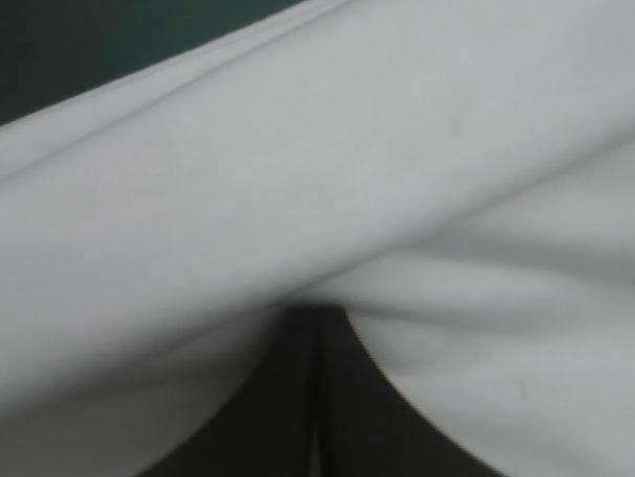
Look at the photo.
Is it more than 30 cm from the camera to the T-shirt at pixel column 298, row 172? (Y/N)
N
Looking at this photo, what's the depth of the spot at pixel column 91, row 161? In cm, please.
Looks like 10.2 cm.
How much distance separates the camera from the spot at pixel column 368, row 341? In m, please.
Close to 0.123 m.
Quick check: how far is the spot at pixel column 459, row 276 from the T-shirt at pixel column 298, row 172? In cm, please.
Approximately 4.5 cm.
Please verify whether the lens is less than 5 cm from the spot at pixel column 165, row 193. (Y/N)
N
